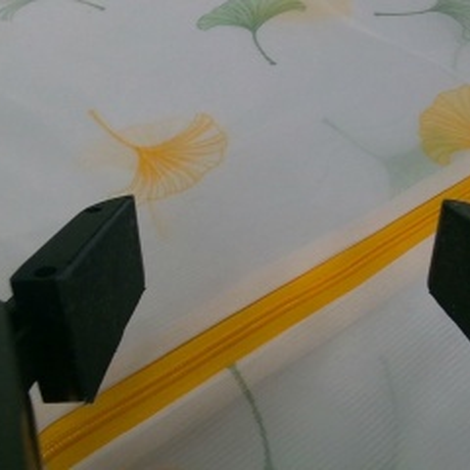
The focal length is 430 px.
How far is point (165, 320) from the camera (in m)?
0.133
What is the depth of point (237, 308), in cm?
13.6
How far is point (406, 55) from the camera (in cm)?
20.5
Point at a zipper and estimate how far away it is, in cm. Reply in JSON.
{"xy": [187, 367], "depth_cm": 12.5}
